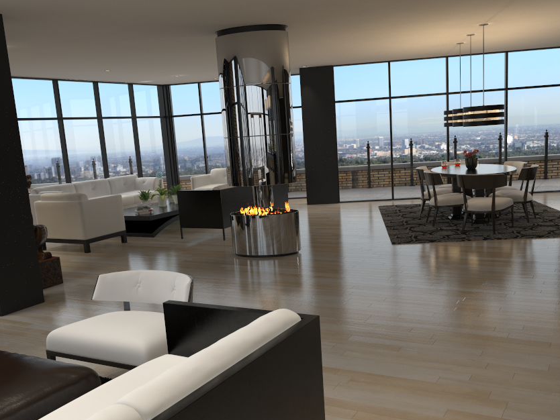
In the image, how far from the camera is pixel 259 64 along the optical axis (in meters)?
7.00

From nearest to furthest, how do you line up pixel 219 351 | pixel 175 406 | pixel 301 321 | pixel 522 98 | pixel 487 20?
pixel 175 406, pixel 219 351, pixel 301 321, pixel 487 20, pixel 522 98

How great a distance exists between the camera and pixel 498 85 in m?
11.6

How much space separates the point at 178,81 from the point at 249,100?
21.1 ft

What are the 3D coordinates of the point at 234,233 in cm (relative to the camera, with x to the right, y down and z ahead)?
(-57, 30, 748)

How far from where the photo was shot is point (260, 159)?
7151mm

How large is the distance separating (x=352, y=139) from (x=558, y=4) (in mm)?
5498

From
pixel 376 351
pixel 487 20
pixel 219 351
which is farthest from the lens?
pixel 487 20

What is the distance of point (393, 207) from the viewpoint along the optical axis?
10.9 m

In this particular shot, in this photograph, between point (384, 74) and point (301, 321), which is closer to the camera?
point (301, 321)

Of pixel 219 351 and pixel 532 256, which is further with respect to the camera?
pixel 532 256

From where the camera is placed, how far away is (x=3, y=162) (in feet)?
18.1

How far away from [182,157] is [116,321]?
10552 mm

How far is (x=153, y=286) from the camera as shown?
3842mm

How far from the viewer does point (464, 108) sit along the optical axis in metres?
8.16

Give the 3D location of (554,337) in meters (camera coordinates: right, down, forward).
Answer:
(1.89, 0.88, 4.03)

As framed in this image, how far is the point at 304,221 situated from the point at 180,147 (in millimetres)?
4923

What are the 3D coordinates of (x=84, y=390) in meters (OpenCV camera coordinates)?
(-0.93, 0.86, 2.79)

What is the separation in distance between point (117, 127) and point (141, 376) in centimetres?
1053

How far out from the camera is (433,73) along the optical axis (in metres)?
11.7

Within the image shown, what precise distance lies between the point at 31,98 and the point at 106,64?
204 cm

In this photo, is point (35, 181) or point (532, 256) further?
point (35, 181)

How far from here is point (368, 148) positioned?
39.7 ft
